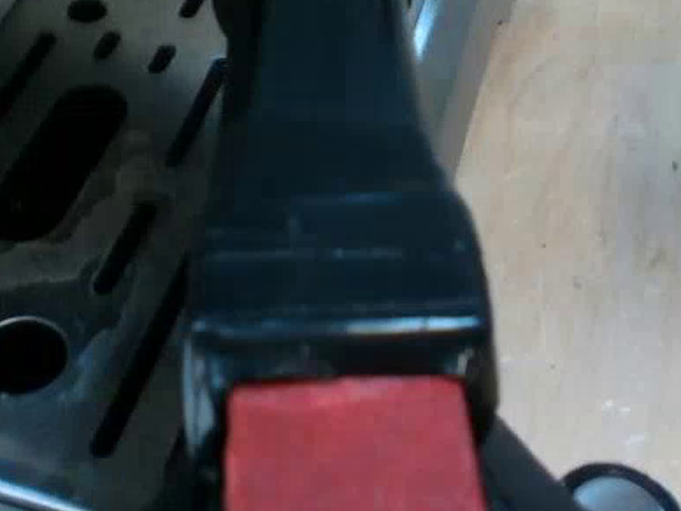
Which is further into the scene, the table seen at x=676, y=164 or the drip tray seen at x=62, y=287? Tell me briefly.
the table
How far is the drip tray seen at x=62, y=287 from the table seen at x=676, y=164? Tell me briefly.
About 21.2 cm.
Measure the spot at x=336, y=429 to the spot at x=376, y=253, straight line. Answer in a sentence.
It comes to 1.7 cm.
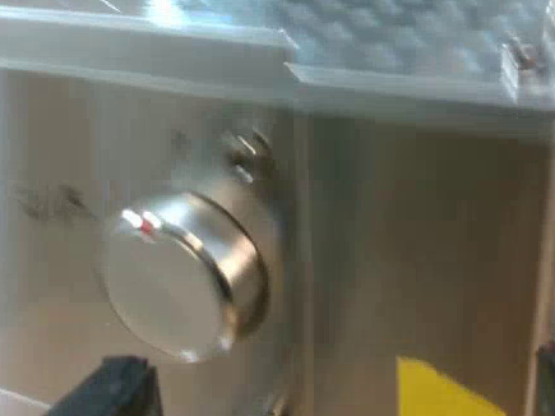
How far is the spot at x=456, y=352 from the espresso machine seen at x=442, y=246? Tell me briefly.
About 2.5 cm.
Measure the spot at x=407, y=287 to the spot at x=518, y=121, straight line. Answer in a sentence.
It comes to 4.4 cm.
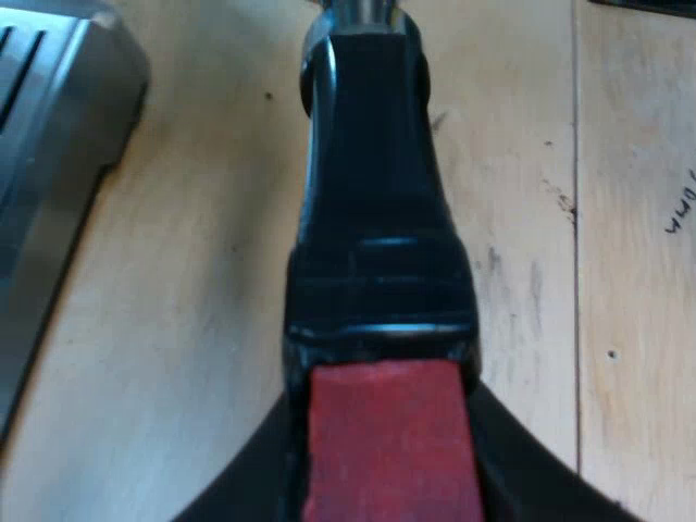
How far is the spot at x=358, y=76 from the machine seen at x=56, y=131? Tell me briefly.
About 22.4 cm.
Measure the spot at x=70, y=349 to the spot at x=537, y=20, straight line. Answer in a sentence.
It comes to 34.7 cm.
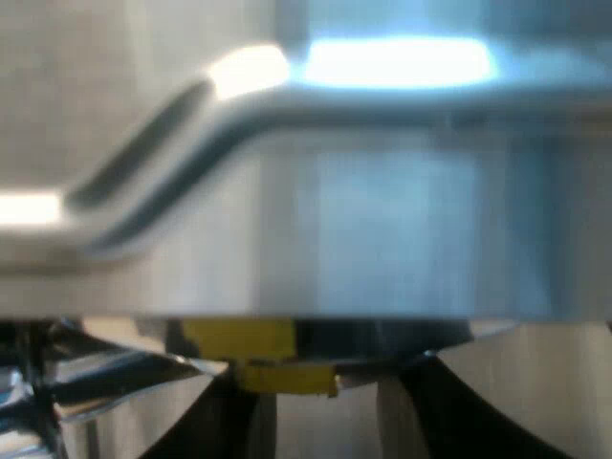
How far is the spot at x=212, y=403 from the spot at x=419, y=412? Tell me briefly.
About 2.9 cm.
